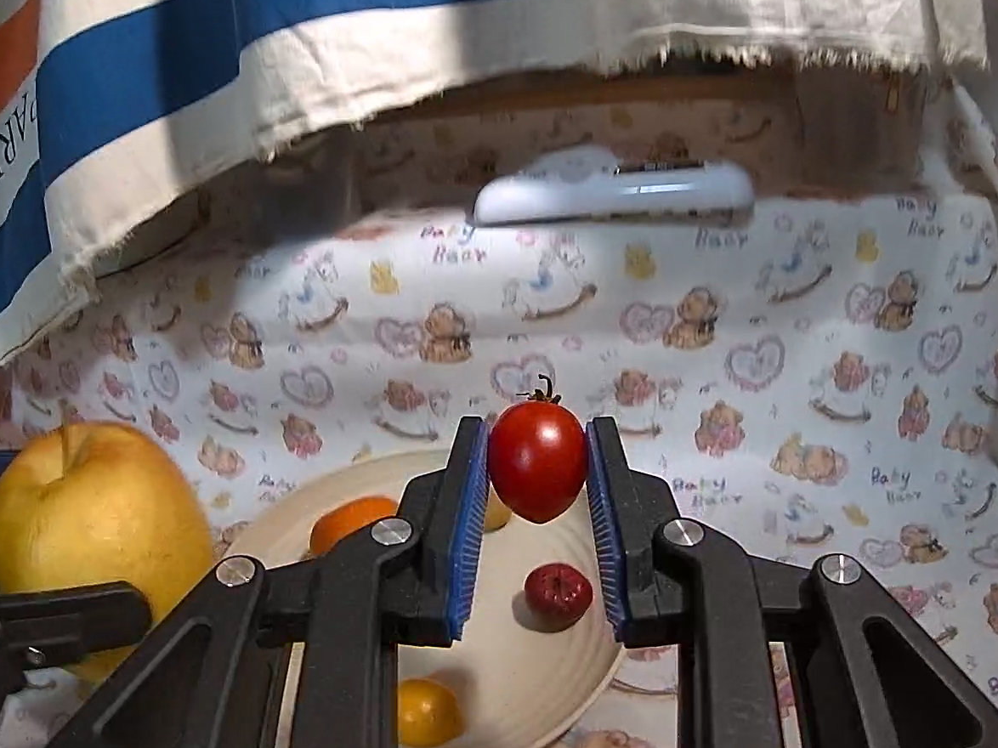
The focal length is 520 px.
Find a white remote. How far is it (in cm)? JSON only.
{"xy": [583, 182], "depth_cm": 24.7}
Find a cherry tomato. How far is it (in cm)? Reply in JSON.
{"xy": [536, 446], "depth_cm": 11.3}
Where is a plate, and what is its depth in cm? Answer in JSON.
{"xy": [522, 684], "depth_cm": 16.0}
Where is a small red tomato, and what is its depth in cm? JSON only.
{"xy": [560, 596], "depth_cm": 18.3}
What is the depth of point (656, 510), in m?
0.087
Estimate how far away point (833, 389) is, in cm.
26.7
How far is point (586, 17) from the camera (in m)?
0.255
